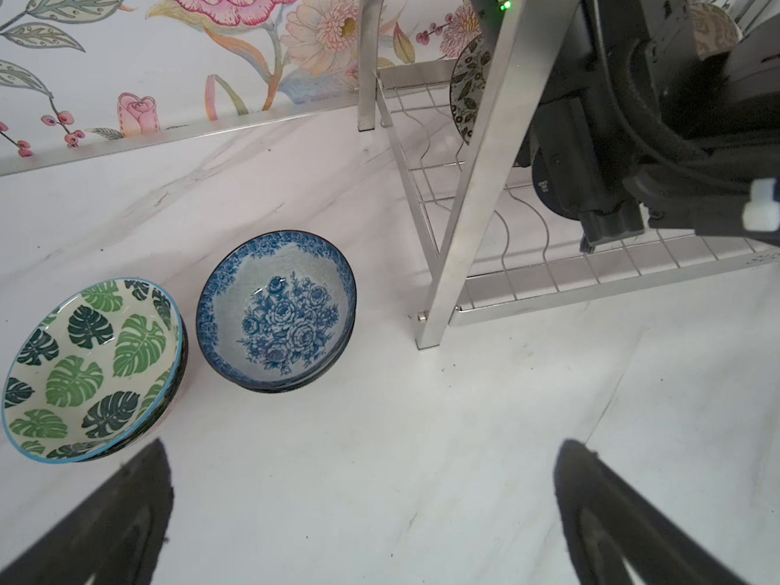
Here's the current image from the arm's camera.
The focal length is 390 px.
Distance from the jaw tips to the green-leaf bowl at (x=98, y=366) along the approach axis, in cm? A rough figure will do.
18 cm.
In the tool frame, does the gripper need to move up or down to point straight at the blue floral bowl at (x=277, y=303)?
Down.
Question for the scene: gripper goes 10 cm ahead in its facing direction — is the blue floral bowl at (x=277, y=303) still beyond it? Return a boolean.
True
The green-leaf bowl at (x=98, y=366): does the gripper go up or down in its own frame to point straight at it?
Down.
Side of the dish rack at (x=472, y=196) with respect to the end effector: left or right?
Right.
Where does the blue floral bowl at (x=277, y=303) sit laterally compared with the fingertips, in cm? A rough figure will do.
Left 7 cm.
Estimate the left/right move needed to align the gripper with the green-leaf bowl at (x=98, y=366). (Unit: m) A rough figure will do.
Left 0.21 m.
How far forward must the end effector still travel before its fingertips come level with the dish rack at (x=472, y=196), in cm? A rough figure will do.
11 cm.
